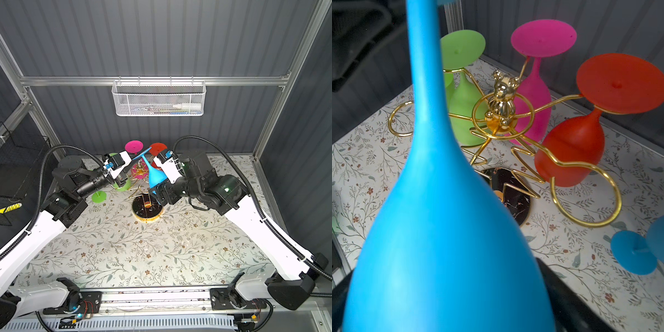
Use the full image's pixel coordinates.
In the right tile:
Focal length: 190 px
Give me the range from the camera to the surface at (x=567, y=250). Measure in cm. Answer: 43.5 cm.
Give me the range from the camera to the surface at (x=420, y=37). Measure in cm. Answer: 5.5 cm.
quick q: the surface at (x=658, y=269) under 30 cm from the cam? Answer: No.
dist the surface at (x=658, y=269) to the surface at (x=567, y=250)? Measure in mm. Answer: 153 mm.
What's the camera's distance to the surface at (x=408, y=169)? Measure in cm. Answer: 6.3 cm.
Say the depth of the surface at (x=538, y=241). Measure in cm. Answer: 43.8 cm.
